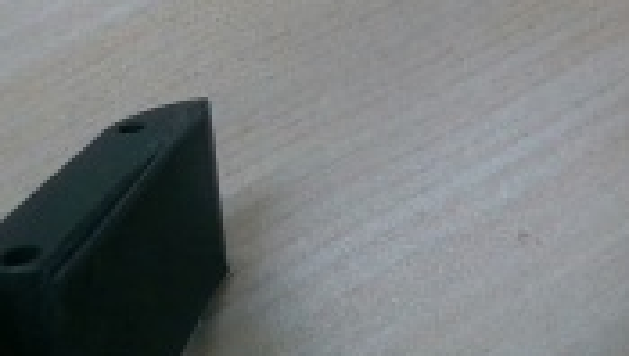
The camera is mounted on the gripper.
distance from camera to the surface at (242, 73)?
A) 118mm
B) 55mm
A) 118mm
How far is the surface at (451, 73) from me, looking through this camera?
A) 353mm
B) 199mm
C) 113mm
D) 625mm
C) 113mm
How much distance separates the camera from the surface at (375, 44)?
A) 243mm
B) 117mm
B) 117mm
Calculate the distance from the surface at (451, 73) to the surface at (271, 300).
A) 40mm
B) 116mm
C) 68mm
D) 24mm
A) 40mm
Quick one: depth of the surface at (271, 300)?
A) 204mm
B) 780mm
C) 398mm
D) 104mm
D) 104mm
